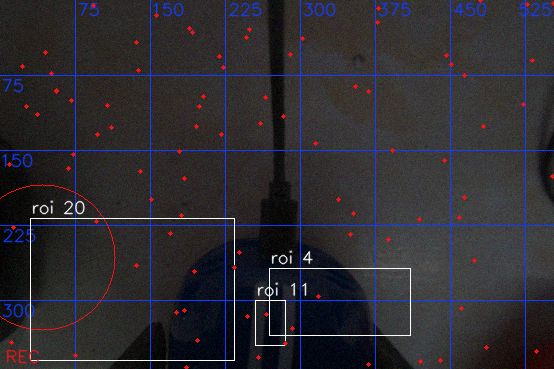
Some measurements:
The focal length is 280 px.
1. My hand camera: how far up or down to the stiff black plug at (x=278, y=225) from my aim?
0.046 m up.
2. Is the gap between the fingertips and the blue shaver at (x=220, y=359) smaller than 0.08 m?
Yep.
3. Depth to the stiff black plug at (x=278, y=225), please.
0.074 m.
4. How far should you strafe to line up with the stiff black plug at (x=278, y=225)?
0.006 m right.
